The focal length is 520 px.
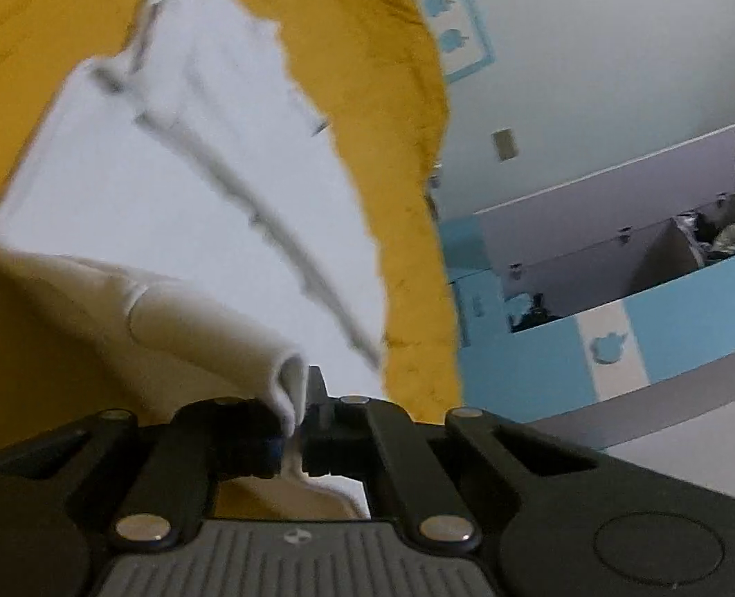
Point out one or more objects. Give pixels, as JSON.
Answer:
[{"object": "white garment", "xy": [183, 180]}]

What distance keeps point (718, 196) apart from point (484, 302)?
1251 mm

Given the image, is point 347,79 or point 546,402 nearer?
point 347,79

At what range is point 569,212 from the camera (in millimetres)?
2055

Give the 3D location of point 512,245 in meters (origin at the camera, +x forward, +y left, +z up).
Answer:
(2.191, -0.636, 0.219)

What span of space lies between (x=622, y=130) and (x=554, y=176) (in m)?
0.424

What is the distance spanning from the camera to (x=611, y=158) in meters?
2.292

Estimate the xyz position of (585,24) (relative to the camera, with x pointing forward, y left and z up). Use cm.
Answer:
(186.2, -98.2, 113.8)

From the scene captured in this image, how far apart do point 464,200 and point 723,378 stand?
1509 mm

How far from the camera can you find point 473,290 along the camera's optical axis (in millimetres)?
2257

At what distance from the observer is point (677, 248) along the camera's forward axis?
2073 mm

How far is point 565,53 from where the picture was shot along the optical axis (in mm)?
1959

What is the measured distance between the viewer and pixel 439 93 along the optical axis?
6.007 ft

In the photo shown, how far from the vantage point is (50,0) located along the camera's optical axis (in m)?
0.240

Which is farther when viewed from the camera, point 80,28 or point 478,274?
point 478,274

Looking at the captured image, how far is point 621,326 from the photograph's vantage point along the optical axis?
1824 mm

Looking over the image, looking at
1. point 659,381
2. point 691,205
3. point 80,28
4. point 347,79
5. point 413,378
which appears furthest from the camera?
point 691,205

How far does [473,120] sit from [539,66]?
1.291ft
